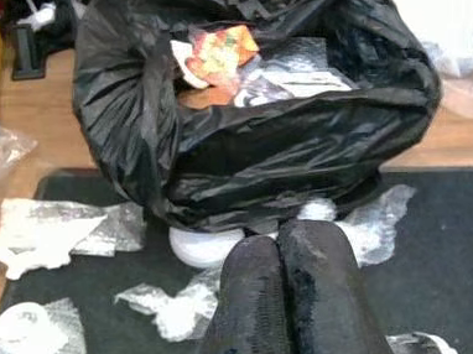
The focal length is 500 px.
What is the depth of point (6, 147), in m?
0.805
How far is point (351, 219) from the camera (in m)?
0.727
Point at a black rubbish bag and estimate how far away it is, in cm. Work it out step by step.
Pixel: (214, 167)
Endpoints: (74, 110), (422, 52)
Size in the image = √((422 − 74)² + (110 − 52)²) = 353 px
True size ≈ 48.1 cm
Distance = focal length × true size ÷ size in the image = 500 × 48.1 ÷ 353 = 68.1 cm
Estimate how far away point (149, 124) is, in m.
0.579
